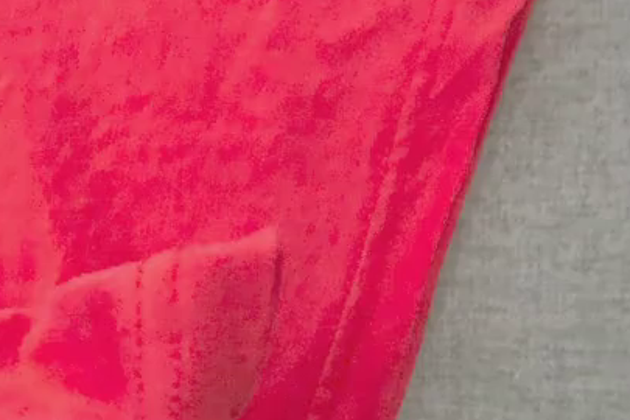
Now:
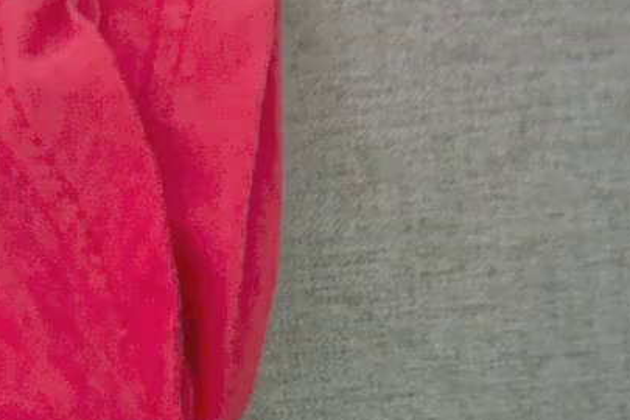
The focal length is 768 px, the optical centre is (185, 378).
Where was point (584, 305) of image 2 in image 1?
out of view
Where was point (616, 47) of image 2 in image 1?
out of view
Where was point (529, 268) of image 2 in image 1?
out of view
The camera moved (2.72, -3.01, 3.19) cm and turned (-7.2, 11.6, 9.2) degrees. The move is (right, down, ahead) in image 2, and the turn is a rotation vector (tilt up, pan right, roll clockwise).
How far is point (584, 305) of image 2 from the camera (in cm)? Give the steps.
Same point in image 1: out of view, so can't triangulate
Depth ≈ 12.0 cm
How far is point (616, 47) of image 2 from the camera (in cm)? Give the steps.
Same point in image 1: out of view, so can't triangulate
Depth ≈ 11.6 cm
